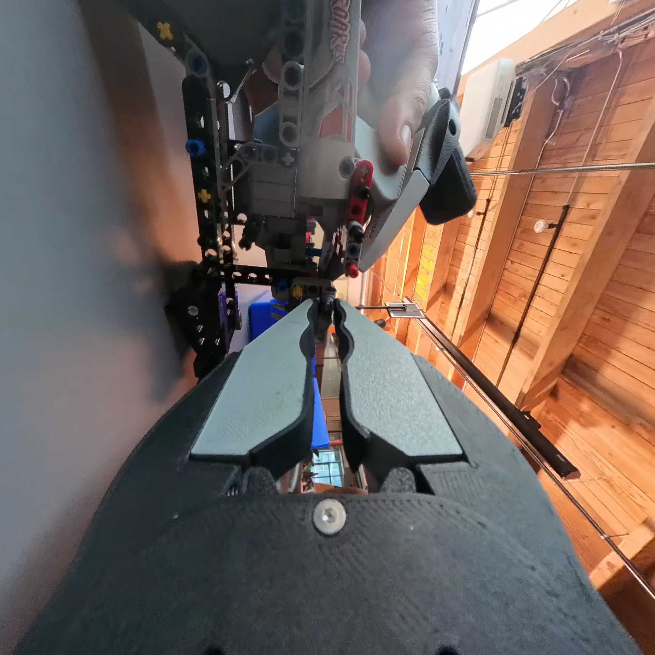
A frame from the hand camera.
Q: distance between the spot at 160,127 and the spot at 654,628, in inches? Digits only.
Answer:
157.4
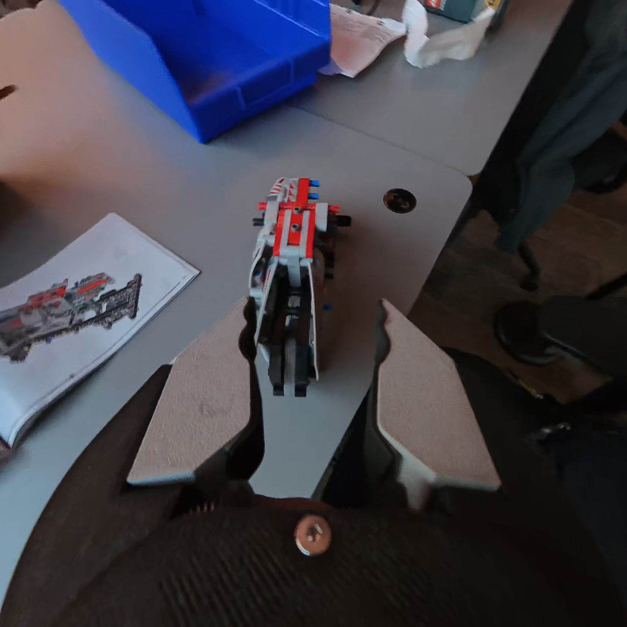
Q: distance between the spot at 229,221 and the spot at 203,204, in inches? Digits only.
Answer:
1.5
